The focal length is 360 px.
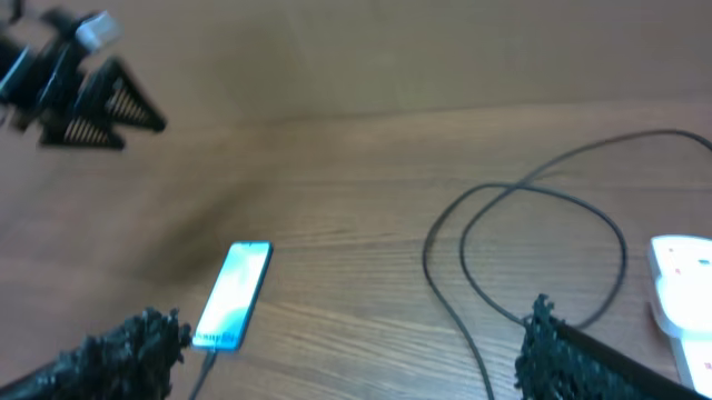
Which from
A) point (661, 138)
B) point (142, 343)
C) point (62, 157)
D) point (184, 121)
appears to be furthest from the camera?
point (62, 157)

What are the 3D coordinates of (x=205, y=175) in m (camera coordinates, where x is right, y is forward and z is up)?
(-0.297, 0.727, 0.047)

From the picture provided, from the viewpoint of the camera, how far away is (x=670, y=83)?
49.3cm

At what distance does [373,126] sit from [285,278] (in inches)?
12.41

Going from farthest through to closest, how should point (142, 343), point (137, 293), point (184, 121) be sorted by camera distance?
point (184, 121)
point (137, 293)
point (142, 343)

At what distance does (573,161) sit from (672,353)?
9.72 inches

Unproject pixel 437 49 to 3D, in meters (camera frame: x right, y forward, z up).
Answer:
(0.130, 0.551, 0.228)

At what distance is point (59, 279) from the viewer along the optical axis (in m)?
0.666

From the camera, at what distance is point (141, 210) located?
0.719m

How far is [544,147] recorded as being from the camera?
1.674 feet

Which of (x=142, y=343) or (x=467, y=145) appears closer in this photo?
(x=142, y=343)

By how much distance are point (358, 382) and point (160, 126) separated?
0.348 meters

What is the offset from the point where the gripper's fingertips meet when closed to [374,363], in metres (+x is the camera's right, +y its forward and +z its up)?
(0.024, 0.304, -0.149)

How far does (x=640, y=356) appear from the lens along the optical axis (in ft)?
1.082

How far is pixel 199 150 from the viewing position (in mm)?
792

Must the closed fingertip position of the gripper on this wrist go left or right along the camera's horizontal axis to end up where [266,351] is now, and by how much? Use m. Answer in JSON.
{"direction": "left", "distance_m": 0.107}

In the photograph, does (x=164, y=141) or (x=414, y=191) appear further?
(x=164, y=141)

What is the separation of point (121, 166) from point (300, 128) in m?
0.475

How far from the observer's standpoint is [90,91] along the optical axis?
31.9cm

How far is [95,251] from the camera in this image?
68.5 centimetres

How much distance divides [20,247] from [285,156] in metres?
0.631

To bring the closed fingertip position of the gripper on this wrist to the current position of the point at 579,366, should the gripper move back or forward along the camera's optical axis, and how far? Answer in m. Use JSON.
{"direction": "back", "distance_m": 0.022}

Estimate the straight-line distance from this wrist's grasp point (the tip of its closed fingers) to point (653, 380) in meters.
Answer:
0.062

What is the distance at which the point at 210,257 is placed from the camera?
0.578 metres

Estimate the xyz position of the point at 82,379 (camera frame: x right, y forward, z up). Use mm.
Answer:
(-47, 63, -32)

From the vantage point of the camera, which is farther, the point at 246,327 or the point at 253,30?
the point at 253,30

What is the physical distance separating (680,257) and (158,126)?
0.540 m
